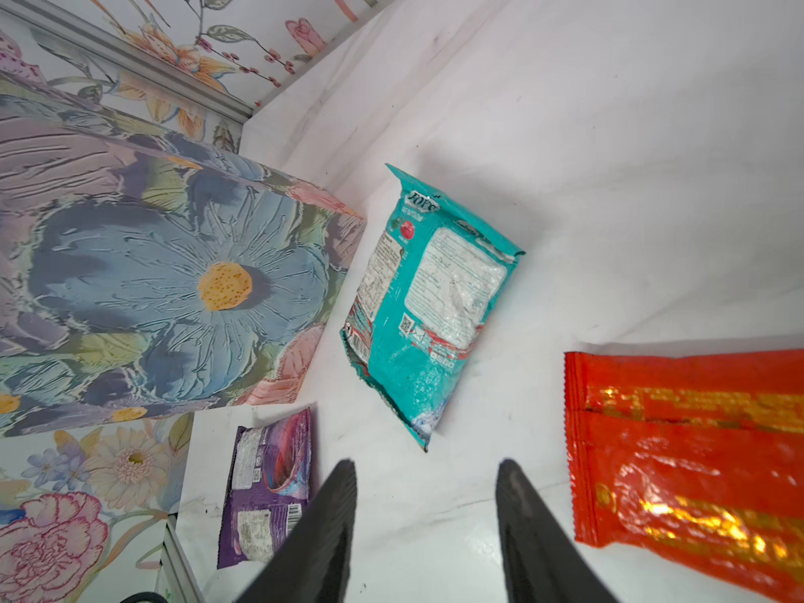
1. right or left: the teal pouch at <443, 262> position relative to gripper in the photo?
right
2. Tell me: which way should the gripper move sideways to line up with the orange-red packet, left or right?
right
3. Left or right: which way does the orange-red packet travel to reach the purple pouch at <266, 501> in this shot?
left
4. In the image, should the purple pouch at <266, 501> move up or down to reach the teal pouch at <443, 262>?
up
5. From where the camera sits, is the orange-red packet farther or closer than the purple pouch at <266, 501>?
closer
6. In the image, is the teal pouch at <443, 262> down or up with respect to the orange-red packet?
up
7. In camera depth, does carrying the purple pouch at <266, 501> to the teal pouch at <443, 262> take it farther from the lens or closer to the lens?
closer
